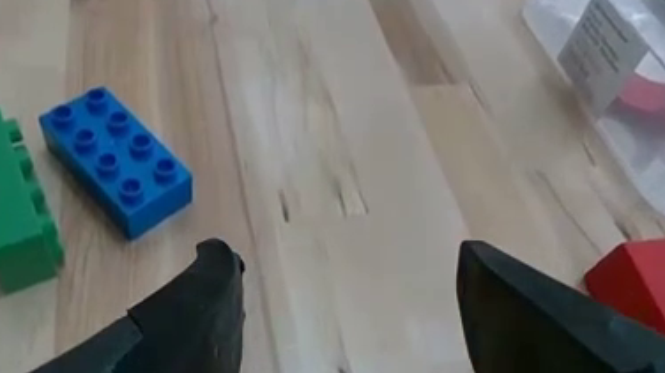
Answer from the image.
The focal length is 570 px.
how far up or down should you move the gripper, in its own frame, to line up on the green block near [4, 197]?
It's 2.3 cm down.
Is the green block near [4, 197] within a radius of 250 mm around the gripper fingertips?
yes
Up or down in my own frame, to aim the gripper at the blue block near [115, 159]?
It's down in the gripper's frame.
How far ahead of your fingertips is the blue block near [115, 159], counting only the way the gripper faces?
Still 12.2 cm.
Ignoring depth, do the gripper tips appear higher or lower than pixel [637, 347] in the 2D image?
In the 2D image, the gripper tips appear higher than pixel [637, 347].
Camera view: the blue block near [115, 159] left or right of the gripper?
Left for the blue block near [115, 159].
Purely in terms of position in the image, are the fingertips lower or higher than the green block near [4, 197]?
The fingertips are lower in the image.
